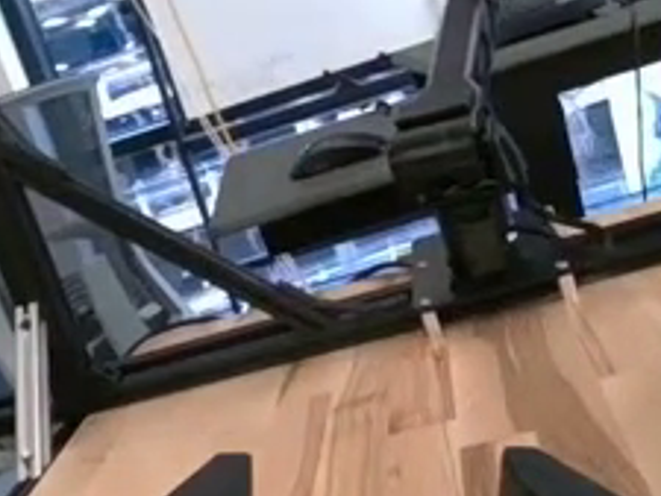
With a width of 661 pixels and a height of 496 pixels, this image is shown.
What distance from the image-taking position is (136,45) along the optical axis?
348.7 cm

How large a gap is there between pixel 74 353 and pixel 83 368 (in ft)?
0.048

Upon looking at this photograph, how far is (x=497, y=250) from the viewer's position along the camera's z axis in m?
0.753

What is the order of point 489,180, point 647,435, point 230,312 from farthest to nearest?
point 230,312, point 489,180, point 647,435

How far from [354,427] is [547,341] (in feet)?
0.490

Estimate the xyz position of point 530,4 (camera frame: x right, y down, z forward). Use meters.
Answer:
(0.253, -0.309, 1.265)

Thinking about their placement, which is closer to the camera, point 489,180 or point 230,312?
point 489,180

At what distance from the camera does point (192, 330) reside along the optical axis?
35.64 inches

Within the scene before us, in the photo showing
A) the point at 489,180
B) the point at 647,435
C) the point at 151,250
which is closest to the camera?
the point at 647,435

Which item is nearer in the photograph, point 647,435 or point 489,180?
point 647,435

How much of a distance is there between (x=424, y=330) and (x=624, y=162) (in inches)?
20.58

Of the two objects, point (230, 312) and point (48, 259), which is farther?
point (230, 312)

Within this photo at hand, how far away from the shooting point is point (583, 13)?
1.198 meters

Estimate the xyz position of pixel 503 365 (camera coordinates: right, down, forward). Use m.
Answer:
(0.116, 0.080, 0.645)

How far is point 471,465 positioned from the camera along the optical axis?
0.529 metres

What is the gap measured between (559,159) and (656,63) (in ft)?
0.496

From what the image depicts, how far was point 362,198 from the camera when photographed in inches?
44.51

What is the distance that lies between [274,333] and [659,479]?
0.417m

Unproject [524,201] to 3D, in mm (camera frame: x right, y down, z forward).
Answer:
(164, -38, 829)

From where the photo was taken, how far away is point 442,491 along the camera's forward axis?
51.0cm

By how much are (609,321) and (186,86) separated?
299.5 centimetres

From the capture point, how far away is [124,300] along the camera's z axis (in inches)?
82.11

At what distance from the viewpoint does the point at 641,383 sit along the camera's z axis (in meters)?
0.562
